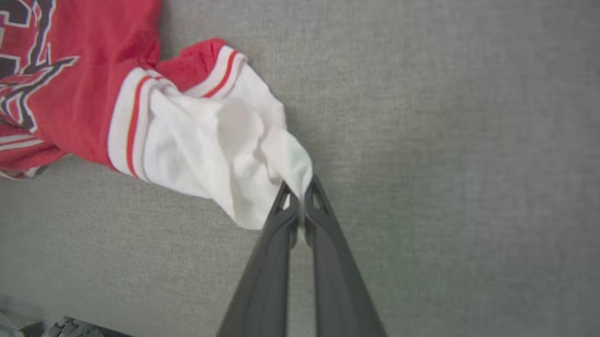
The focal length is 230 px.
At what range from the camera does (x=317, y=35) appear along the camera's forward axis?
0.403 feet

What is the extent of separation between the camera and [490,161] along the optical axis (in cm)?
10.8

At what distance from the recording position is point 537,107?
4.08 inches

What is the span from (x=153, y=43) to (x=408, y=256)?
19.1 centimetres

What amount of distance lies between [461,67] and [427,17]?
3.1 cm

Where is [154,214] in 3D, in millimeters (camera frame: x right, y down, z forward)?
(-93, 32, 147)

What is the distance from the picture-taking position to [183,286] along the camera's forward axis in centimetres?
14.6

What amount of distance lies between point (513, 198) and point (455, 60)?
0.240 ft

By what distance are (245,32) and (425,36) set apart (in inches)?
3.82

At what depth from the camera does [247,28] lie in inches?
5.15

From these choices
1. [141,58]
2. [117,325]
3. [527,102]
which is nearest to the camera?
[527,102]

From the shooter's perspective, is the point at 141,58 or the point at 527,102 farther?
the point at 141,58

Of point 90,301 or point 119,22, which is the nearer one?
point 119,22

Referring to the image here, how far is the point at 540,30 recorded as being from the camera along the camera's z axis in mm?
103

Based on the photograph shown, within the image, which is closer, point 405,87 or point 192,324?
point 405,87

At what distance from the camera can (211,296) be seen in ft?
0.468

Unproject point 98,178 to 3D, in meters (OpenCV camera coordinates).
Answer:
(-0.140, 0.009, 0.156)

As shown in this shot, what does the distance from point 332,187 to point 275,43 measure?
86mm

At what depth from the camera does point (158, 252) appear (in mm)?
148

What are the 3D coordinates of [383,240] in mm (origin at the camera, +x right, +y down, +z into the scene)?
(45, 40, 120)

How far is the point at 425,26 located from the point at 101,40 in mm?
190

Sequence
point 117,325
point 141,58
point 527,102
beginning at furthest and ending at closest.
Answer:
point 117,325, point 141,58, point 527,102

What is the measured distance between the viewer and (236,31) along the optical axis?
13.2 centimetres
